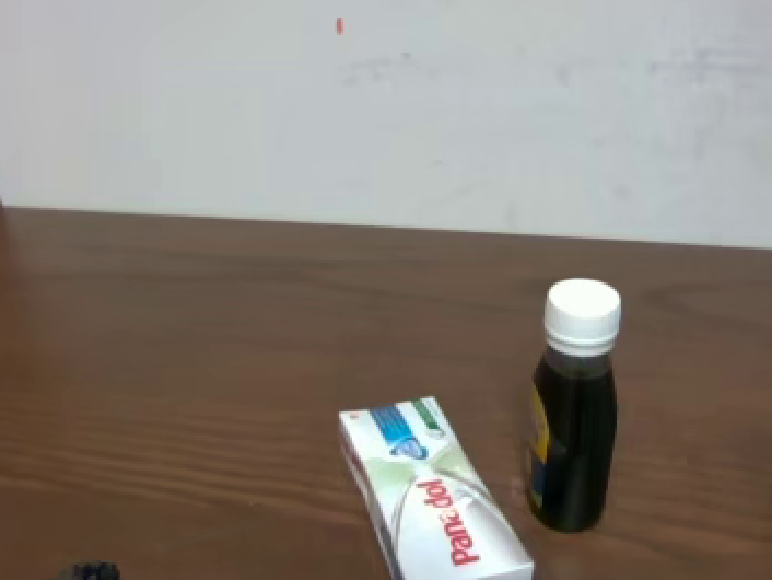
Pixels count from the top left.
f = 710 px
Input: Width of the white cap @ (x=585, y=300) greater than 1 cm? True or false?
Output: true
